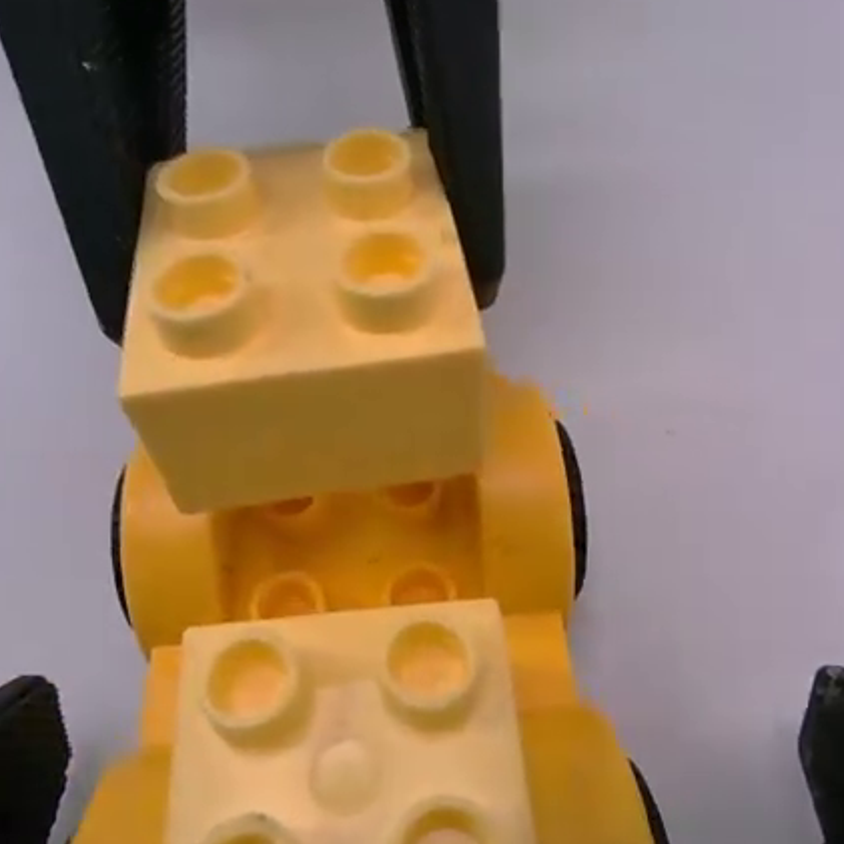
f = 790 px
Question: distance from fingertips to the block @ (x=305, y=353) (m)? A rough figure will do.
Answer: About 0.05 metres straight-line.

